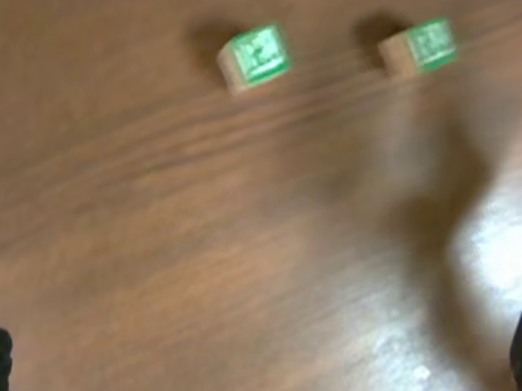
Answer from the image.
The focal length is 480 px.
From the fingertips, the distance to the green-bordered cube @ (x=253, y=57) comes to 0.229 metres.
